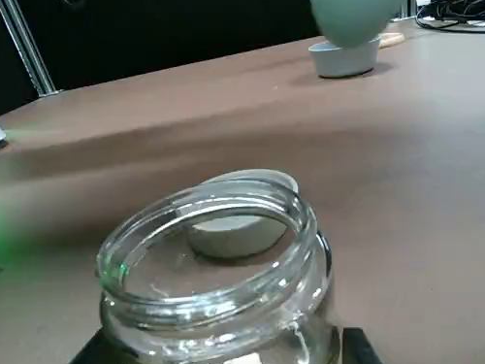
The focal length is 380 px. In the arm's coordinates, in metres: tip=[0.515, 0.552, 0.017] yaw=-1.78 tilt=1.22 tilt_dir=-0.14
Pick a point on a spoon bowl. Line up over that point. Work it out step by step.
Spoon bowl: at (361, 4)
Where the gripper would land: (242, 359)
Gap right in the image ≈ 0.136 m
Gap up in the image ≈ 0.310 m
Image right, in the arm's axes = (cos(yaw), sin(yaw)) = (cos(-1.78), sin(-1.78)) = (-0.208, -0.978)
Image up, in the arm's axes = (-sin(yaw), cos(yaw)) = (0.978, -0.208)
Move = gap right × image right + gap up × image up = 0.136 × (-0.208, -0.978) + 0.310 × (0.978, -0.208) = (0.275, -0.197) m
Target = tip + move = (0.515, 0.552) + (0.275, -0.197) = (0.790, 0.355) m
Length of the move = √(0.275² + (-0.197)²) = 0.338 m
Lined up before the move (within 0.02 m)? 0.338 ≥ 0.02, so no
